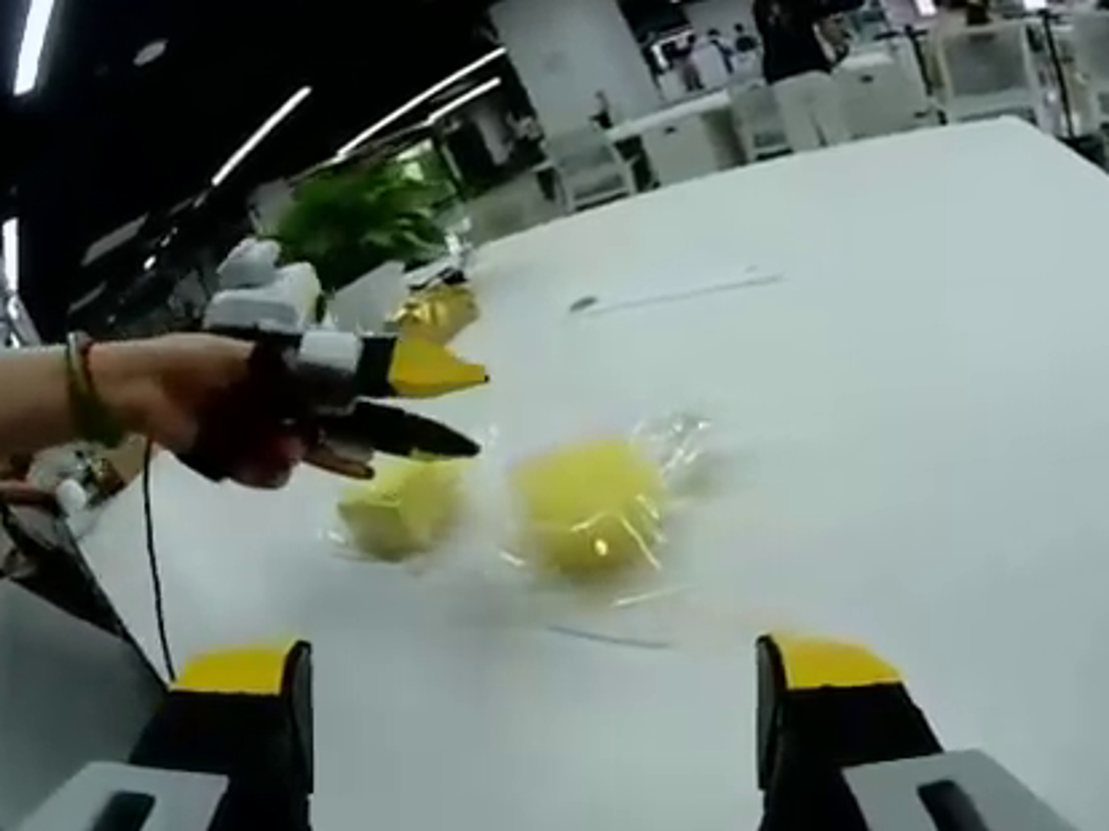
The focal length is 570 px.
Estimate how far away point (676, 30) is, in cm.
452.6
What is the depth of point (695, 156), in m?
2.999
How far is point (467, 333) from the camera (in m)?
0.825
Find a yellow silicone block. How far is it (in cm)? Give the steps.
Position in the image: (590, 499)
Opposite edges: (522, 523), (663, 492)
Size in the image = √((663 - 522)² + (523 - 492)²) = 144 px
Actual size ≈ 8.0 cm
Depth = focal length × actual size / size in the image = 570 × 8.0 / 144 = 31.7 cm
